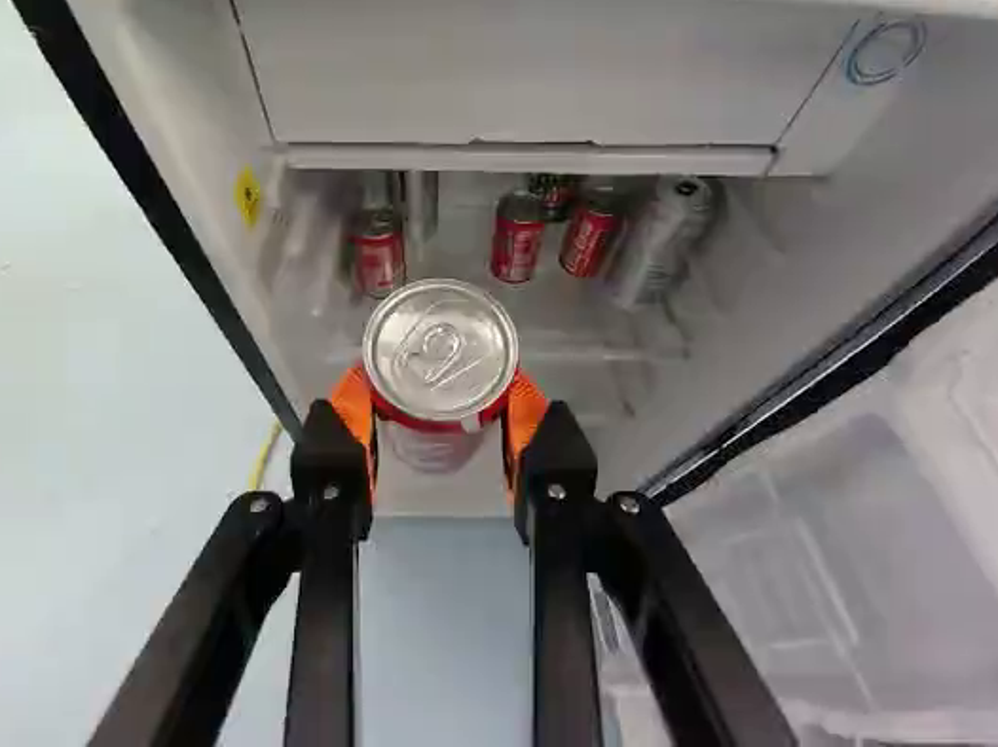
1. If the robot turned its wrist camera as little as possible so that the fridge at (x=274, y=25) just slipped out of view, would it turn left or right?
right
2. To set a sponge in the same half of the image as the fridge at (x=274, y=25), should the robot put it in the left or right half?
left
